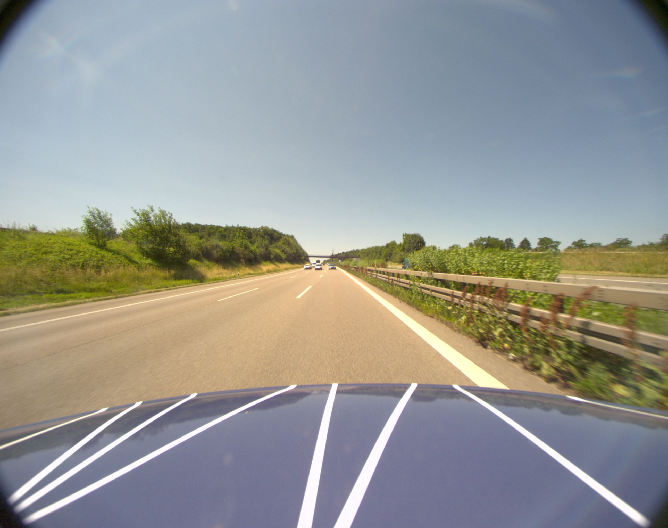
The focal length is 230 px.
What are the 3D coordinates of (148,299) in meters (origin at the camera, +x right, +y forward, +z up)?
(-10.87, 13.65, -1.90)

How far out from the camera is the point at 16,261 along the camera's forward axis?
46.6ft

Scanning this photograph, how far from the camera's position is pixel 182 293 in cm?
1638

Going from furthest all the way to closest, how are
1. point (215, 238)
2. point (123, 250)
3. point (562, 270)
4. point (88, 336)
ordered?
point (215, 238) → point (123, 250) → point (88, 336) → point (562, 270)

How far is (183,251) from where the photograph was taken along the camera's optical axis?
2780 centimetres

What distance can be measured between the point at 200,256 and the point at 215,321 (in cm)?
2989

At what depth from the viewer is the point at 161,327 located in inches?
271

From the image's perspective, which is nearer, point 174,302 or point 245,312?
point 245,312

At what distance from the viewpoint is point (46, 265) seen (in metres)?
15.2

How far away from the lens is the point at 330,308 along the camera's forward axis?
28.5ft

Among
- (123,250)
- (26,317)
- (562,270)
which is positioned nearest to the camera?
(562,270)

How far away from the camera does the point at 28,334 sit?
667cm

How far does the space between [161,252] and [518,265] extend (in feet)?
96.6

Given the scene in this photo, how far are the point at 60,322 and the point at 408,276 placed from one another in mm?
13127

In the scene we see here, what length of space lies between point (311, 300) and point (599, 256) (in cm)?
3250

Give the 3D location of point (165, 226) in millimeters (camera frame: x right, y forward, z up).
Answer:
(-18441, 25510, 4339)

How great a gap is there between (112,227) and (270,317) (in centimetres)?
2427

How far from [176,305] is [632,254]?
37649 millimetres

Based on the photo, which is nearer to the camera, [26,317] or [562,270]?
[562,270]

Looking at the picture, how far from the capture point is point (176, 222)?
26.7 meters

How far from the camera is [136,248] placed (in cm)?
2625

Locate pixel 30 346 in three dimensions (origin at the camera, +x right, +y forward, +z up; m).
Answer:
(-7.18, 5.52, -1.89)

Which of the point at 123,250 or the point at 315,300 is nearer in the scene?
the point at 315,300
